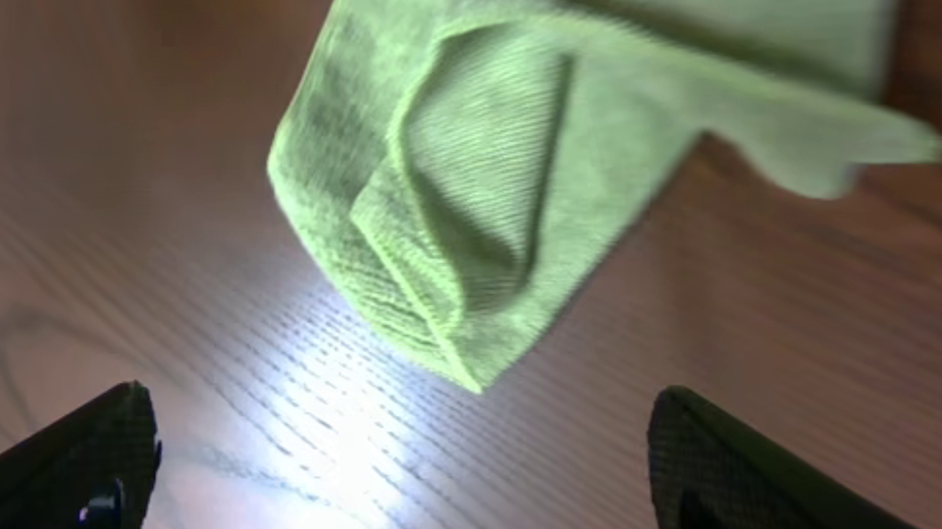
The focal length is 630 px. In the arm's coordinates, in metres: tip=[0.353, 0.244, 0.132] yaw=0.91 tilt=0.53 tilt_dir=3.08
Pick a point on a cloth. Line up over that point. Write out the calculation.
Cloth: at (602, 4)
Going straight down, the gripper lands at: (514, 307)
Error right in the picture ≈ 0.028 m
Error up in the picture ≈ 0.106 m
Picture right, in the arm's axes = (cos(yaw), sin(yaw)) = (cos(0.91), sin(0.91)) = (0.614, 0.790)
Picture up, in the arm's axes = (-sin(yaw), cos(yaw)) = (-0.790, 0.614)
Move = error right × picture right + error up × picture up = 0.028 × (0.614, 0.790) + 0.106 × (-0.790, 0.614) = (-0.067, 0.087) m
New position = tip + move = (0.353, 0.244) + (-0.067, 0.087) = (0.286, 0.331) m
Length of the move = √((-0.067)² + 0.087²) = 0.110 m
Lined up before moving (within 0.02 m)? 0.110 ≥ 0.02, so no
